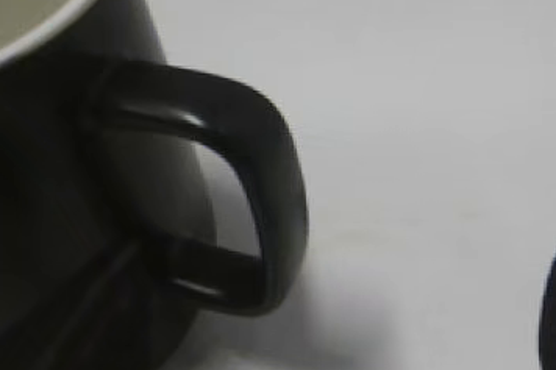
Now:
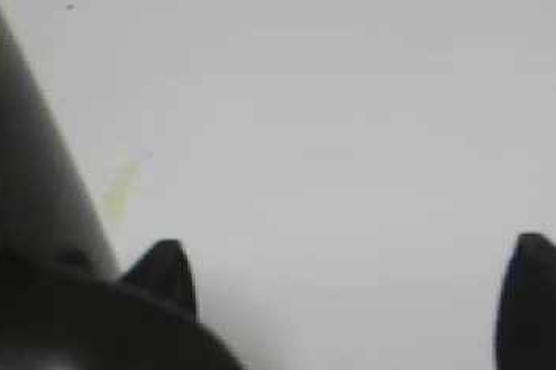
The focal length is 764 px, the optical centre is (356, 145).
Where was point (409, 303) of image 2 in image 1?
[380, 150]
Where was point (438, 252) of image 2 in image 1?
[399, 116]
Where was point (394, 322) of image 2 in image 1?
[369, 163]
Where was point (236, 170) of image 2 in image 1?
[241, 67]
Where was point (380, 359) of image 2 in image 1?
[360, 187]
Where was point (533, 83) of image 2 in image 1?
out of view
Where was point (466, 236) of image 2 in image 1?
[419, 104]
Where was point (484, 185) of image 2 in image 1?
[433, 67]
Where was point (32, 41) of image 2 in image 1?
out of view
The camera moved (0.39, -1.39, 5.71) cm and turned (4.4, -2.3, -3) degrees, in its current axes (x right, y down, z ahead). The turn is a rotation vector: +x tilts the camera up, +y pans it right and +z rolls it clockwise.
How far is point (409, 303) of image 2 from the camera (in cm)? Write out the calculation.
Match in image 1: (380, 150)
Lens distortion: small
Without the rotation = (380, 150) rotated by (-4.4, 2.3, 3) degrees = (409, 211)
Disparity in y = 211 - 303 = -92 px
Pixels from centre = 211 - 145 = 66 px
Depth = (focal length · move down - pixels from centre · move ahead) / disparity = (764 · (-1.39) - 66 · 5.71) / (-92) = (-1061.96 - 376.86) / (-92) = -1438.82 / (-92) = 15.6 cm
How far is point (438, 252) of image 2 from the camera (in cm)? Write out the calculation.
Match in image 1: (399, 116)
Lens distortion: small
Without the rotation = (399, 116) rotated by (-4.4, 2.3, 3) degrees = (430, 178)
Disparity in y = 178 - 252 = -74 px
Pixels from centre = 178 - 145 = 33 px
Depth = (focal length · move down - pixels from centre · move ahead) / disparity = (764 · (-1.39) - 33 · 5.71) / (-74) = (-1061.96 - 188.43) / (-74) = -1250.39 / (-74) = 16.9 cm
